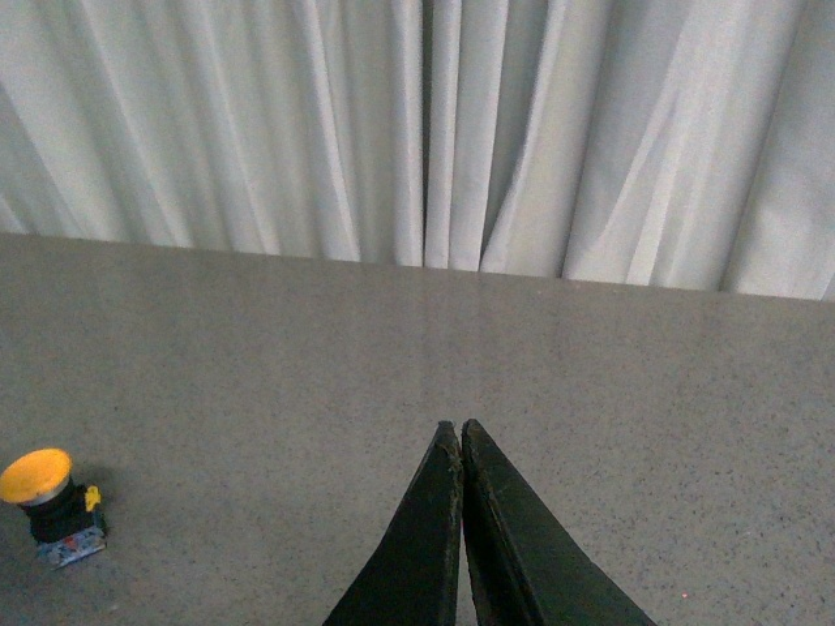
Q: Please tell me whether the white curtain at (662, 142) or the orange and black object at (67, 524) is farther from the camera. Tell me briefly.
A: The white curtain sits farther back.
